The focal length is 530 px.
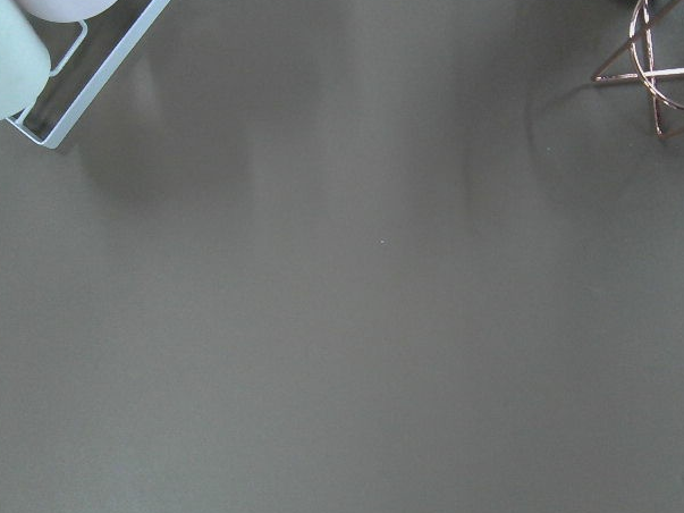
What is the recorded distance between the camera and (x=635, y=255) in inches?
14.02

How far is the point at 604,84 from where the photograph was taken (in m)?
0.360

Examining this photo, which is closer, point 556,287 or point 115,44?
point 556,287

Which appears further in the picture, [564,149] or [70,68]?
[70,68]

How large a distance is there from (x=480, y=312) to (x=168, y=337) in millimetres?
220

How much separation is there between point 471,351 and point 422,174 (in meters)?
0.127

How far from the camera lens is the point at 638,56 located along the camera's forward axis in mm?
358

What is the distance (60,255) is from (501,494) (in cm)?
35.3

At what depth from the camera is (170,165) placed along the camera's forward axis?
14.92 inches

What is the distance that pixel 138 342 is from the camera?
0.377 metres

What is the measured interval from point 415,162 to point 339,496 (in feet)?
0.778

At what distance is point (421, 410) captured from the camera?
363 millimetres

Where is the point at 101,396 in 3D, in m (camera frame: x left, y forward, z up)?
(0.172, 0.378, -0.100)

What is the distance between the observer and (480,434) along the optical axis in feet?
1.180

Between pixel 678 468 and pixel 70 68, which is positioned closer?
pixel 678 468

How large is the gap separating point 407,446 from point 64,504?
24.9cm

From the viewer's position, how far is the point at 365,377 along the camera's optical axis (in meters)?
0.366

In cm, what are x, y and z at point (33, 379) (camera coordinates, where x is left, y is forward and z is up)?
(22.3, 38.2, -8.9)

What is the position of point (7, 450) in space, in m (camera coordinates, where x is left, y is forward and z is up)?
(0.242, 0.381, -0.140)

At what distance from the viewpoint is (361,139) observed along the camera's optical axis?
1.215 feet

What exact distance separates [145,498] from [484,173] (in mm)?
330
